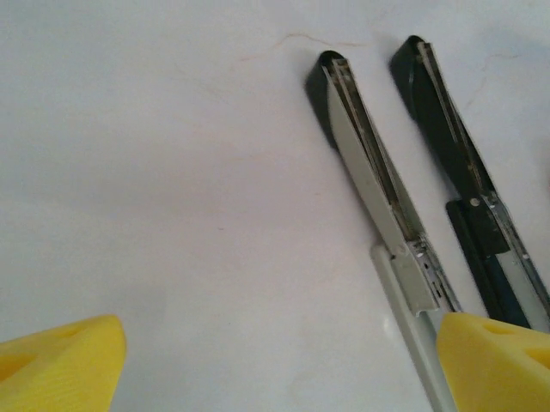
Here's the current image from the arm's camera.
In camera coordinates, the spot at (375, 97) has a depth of 11 inches.
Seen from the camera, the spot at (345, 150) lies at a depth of 9 inches.
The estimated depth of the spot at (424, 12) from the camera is 13 inches.
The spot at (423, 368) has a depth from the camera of 8 inches.
